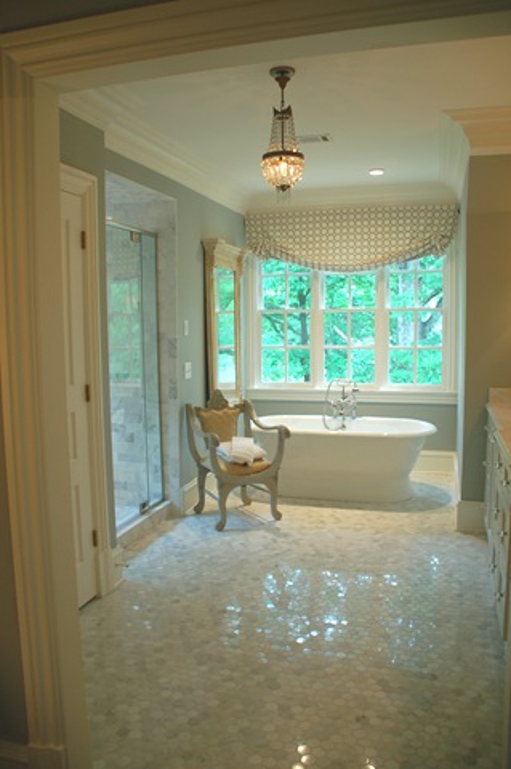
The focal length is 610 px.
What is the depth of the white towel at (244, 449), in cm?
454.5
